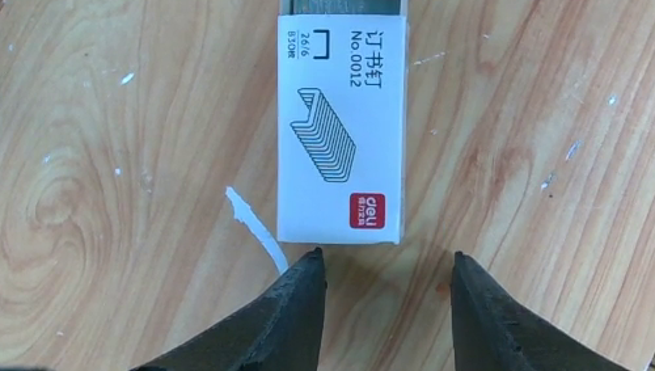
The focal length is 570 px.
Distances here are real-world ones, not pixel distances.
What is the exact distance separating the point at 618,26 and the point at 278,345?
119 mm

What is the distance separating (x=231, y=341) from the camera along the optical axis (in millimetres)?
84

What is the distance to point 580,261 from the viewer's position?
14.4 centimetres

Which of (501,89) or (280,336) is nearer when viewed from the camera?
(280,336)

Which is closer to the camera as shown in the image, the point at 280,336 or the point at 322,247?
the point at 280,336

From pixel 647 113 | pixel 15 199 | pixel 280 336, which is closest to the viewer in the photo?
pixel 280 336

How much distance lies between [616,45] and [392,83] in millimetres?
62

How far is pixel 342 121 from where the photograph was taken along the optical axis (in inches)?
5.26

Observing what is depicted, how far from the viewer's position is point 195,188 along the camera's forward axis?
0.516 feet

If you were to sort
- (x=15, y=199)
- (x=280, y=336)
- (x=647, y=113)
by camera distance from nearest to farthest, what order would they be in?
(x=280, y=336) < (x=647, y=113) < (x=15, y=199)

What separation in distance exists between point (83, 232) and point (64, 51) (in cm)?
4.8

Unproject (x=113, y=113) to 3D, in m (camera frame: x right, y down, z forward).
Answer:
(-0.056, -0.019, 0.159)

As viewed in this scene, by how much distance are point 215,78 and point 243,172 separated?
0.026 metres

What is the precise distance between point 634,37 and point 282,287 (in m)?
0.110

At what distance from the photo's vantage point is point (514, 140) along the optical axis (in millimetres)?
145

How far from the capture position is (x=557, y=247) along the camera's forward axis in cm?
14.5

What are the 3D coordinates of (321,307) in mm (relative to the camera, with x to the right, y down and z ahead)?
(-1, 25, 115)

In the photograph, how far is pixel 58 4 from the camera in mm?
159

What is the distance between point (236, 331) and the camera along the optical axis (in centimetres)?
8.9

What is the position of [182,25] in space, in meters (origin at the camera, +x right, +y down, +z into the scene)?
(-0.037, -0.042, 0.155)

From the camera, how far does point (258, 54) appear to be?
0.500ft

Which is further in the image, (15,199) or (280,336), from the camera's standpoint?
(15,199)

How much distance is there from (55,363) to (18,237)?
3.6 cm
